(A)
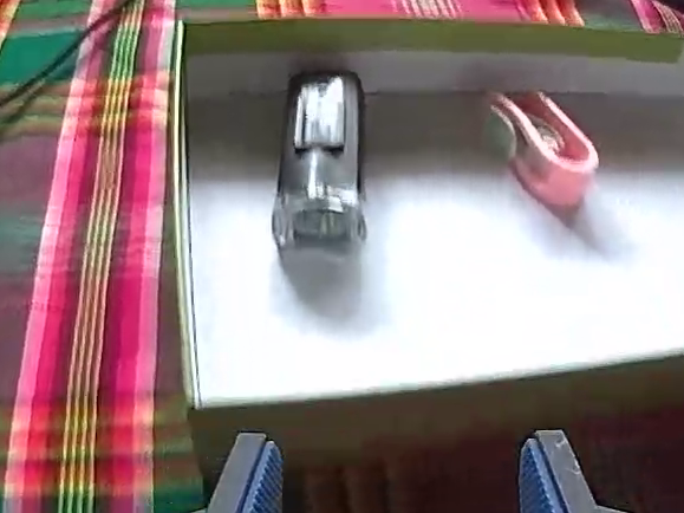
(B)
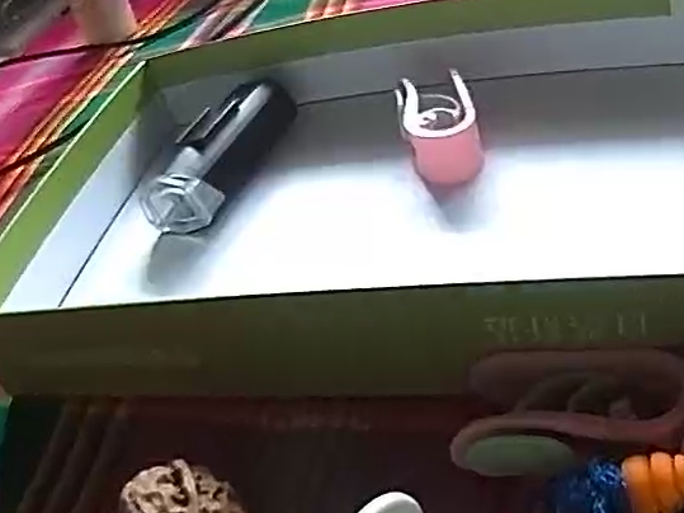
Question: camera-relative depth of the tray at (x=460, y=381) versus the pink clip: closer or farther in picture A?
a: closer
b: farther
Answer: a

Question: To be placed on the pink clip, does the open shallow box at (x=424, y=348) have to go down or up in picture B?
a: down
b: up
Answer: b

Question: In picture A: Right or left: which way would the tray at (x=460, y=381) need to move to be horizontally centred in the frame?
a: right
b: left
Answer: b

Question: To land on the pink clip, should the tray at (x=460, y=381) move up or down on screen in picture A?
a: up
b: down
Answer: a

